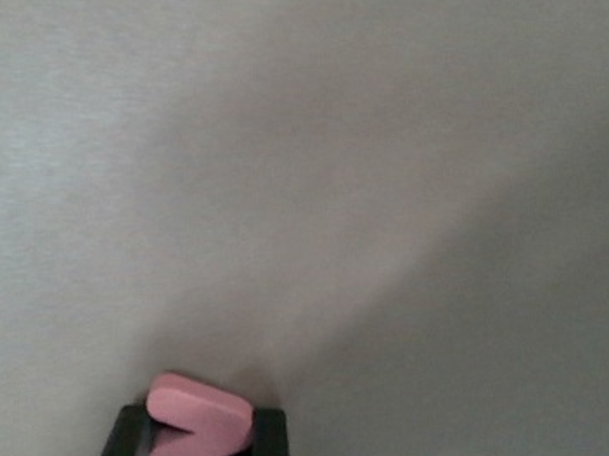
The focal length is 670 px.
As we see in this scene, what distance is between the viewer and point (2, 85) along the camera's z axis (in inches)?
5.67

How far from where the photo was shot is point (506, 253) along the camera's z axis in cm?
15.4

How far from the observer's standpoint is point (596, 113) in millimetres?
149

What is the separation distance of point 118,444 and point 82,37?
88mm

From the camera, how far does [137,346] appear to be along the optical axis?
0.15m

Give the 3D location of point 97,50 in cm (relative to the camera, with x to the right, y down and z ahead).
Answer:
(-4.6, -3.9, 14.3)

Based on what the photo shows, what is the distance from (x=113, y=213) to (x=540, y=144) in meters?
0.10

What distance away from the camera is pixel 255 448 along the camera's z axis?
140 millimetres

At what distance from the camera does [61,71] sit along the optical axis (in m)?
0.14

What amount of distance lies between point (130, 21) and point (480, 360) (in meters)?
0.11

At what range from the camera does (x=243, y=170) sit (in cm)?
14.9

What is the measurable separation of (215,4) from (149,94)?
24mm

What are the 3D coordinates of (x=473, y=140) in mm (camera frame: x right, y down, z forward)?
(37, -19, 149)

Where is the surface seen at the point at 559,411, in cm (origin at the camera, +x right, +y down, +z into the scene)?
(5.9, 4.3, 16.1)

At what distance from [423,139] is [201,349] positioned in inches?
2.74

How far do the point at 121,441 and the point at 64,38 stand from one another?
8.8cm

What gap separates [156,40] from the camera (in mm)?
143

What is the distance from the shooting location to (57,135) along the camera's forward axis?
0.480 feet
